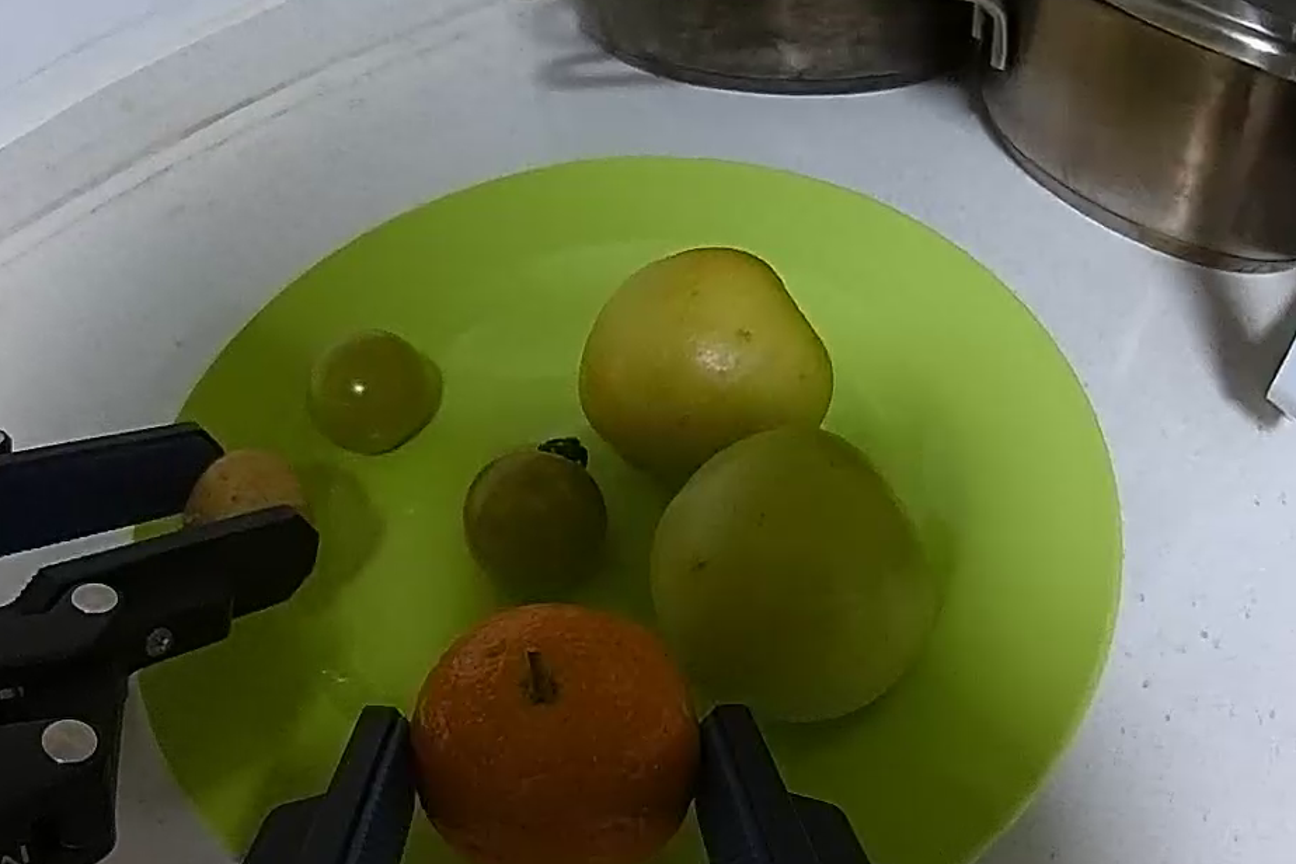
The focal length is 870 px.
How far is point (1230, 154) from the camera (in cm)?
18.5
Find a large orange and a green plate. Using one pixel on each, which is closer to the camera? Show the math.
Large orange: pixel (553, 717), depth ≈ 10.2 cm
Green plate: pixel (958, 394), depth ≈ 18.4 cm
Depths: 10.2 < 18.4
Answer: large orange
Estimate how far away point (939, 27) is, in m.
0.276
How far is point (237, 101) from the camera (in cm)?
37.1
